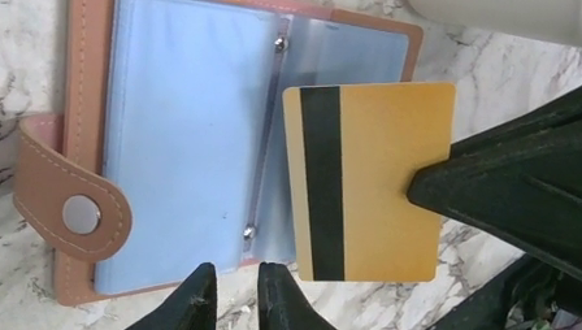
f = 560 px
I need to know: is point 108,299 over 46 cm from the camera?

no

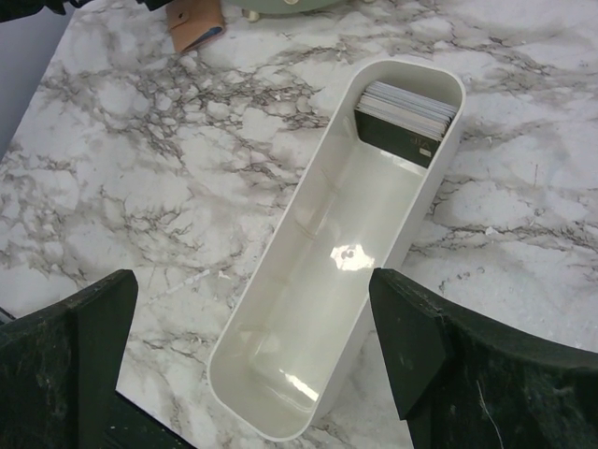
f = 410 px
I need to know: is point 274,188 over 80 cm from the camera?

no

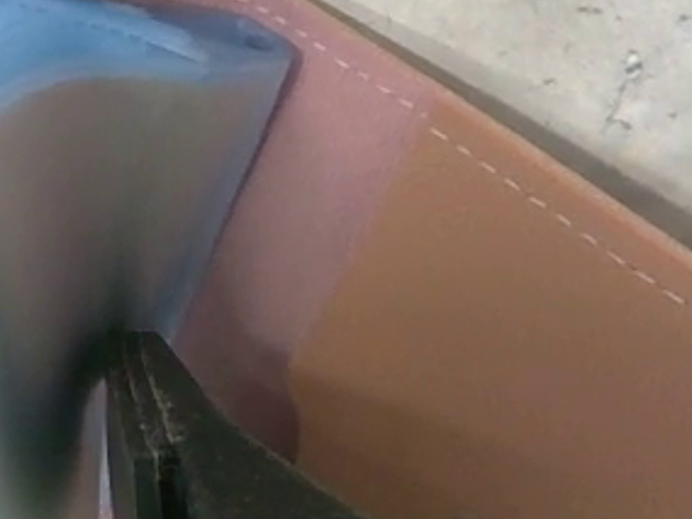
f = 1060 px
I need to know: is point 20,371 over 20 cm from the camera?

no

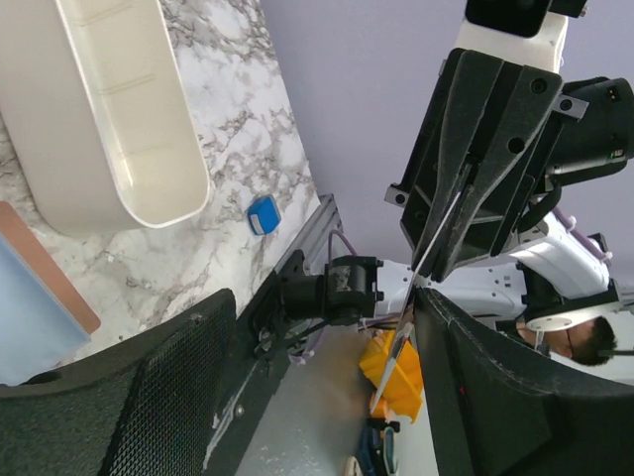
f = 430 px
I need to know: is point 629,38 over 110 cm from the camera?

no

